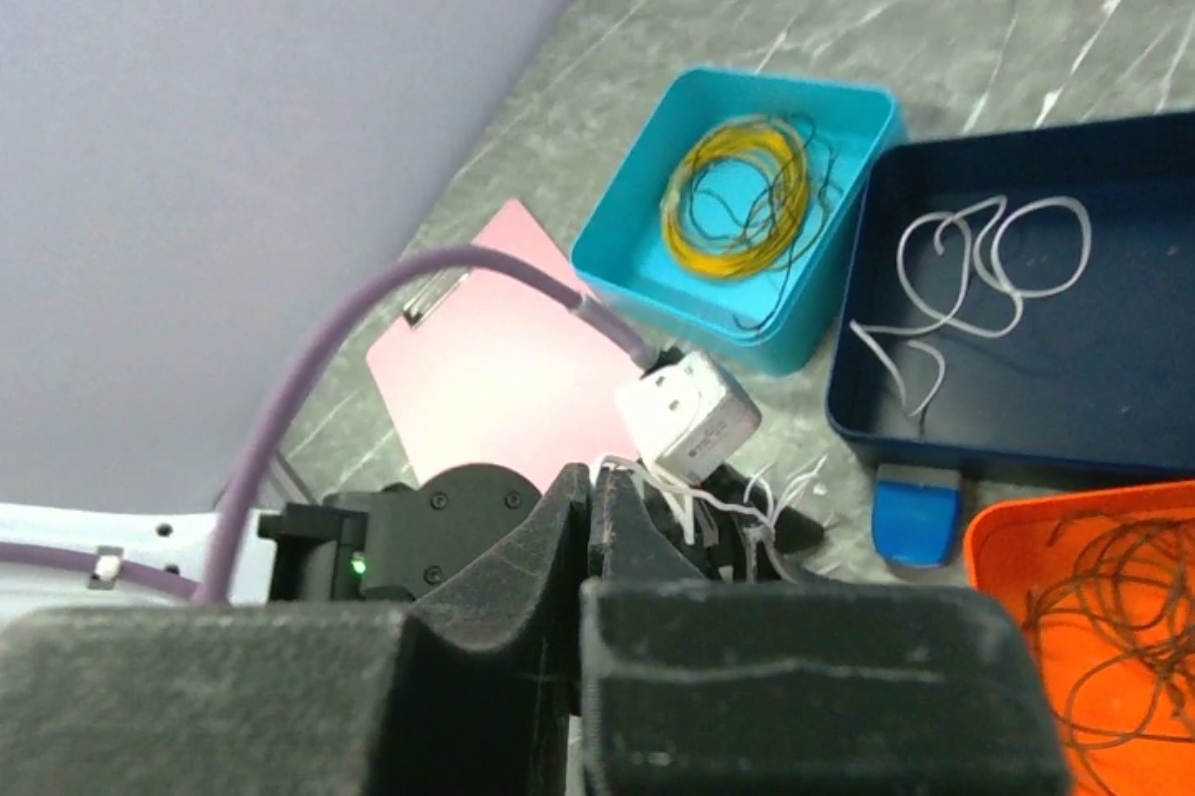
- From this photo, how wide is the blue eraser?
A: 0.04 m B: 0.02 m
- A
- Estimate depth: the orange tray at pixel (1021, 556).
A: 0.74 m B: 0.36 m C: 1.50 m D: 0.18 m
- B
- How far from the camera would you say the blue eraser is?
A: 0.70 m B: 0.21 m C: 0.38 m D: 1.29 m
- C
